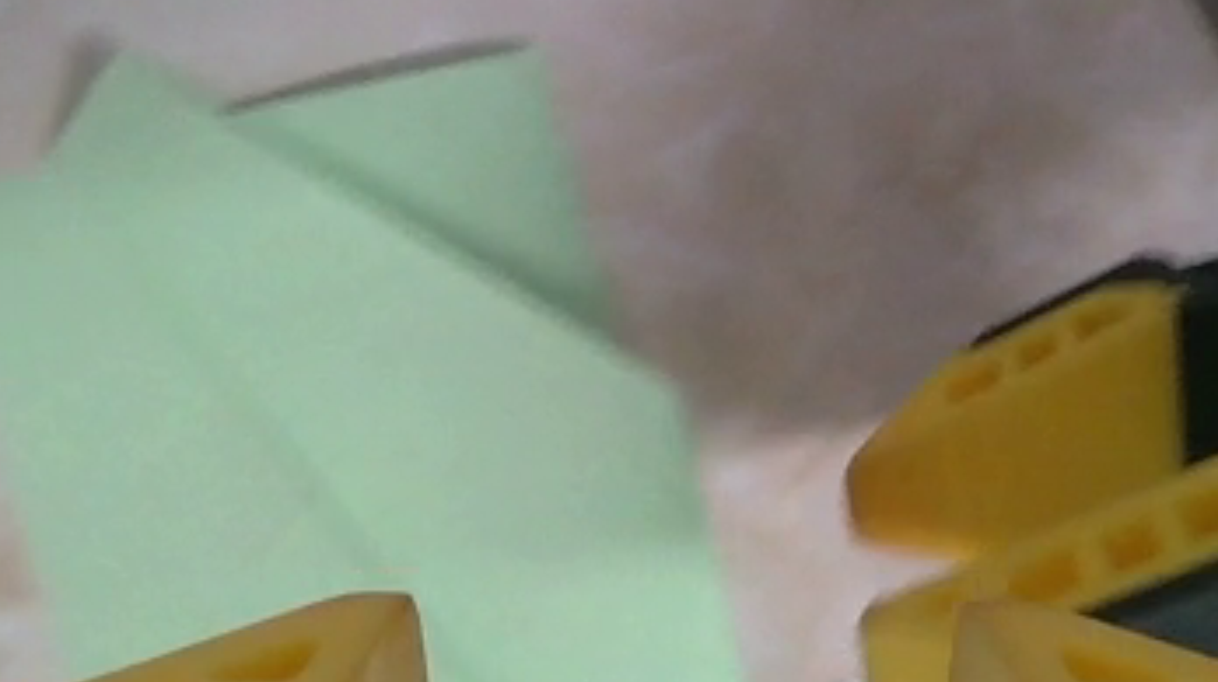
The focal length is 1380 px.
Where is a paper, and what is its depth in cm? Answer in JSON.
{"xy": [274, 400], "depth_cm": 20.1}
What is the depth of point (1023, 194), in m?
0.316
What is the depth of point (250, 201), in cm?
20.3
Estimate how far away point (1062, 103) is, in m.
0.330
